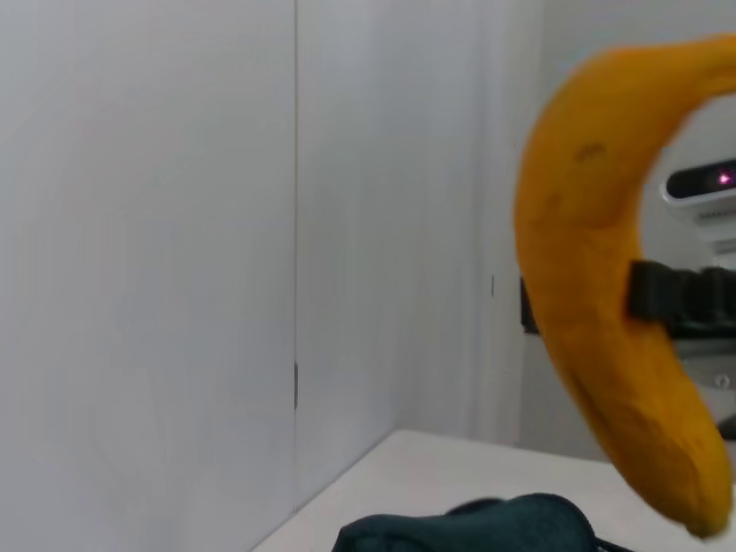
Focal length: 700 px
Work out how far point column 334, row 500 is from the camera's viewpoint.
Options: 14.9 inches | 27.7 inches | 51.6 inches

27.7 inches

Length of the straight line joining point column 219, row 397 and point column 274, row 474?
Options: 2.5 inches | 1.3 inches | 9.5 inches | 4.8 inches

4.8 inches

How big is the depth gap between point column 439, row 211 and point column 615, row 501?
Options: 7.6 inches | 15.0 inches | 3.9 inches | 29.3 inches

7.6 inches

